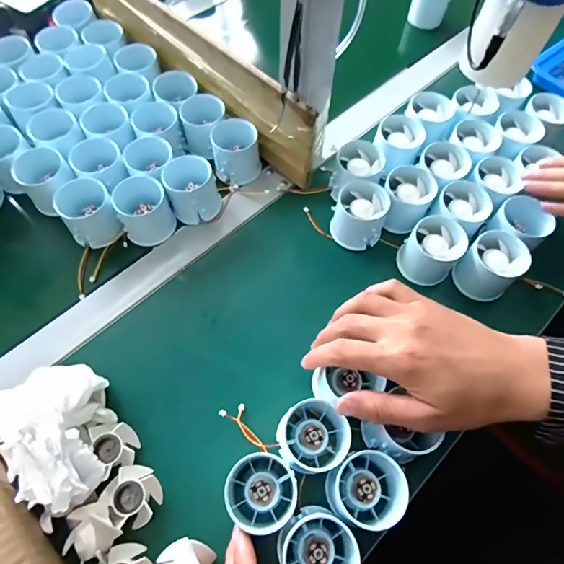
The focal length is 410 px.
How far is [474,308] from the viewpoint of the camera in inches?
16.38

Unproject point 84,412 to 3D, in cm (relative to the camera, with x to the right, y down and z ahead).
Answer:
(-16.2, 10.7, 33.2)

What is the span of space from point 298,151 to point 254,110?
2.78 inches

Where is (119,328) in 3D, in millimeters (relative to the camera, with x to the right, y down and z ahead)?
(-152, 44, 380)

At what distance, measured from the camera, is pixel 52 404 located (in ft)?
1.006

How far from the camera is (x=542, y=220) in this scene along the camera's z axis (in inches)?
15.93

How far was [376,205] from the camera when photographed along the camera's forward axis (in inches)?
16.63

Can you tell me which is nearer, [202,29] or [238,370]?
[238,370]

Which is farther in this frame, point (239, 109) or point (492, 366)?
point (239, 109)

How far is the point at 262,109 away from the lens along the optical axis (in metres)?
0.436

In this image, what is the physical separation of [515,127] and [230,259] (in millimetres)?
375

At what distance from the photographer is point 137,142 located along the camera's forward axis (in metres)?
0.448

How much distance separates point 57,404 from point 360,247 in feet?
1.029

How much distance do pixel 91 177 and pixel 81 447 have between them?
265 millimetres

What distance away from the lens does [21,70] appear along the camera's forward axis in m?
0.496

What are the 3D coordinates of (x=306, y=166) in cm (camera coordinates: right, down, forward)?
(2.7, -12.6, 44.1)

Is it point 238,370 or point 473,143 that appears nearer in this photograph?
point 238,370

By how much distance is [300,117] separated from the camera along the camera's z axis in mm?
397

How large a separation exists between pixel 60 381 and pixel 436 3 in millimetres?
716

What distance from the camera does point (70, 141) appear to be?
45.5 centimetres

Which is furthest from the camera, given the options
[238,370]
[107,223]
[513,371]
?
[107,223]

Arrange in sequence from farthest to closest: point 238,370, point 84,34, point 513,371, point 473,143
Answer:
point 84,34
point 473,143
point 238,370
point 513,371

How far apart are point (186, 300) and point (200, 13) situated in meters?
0.608
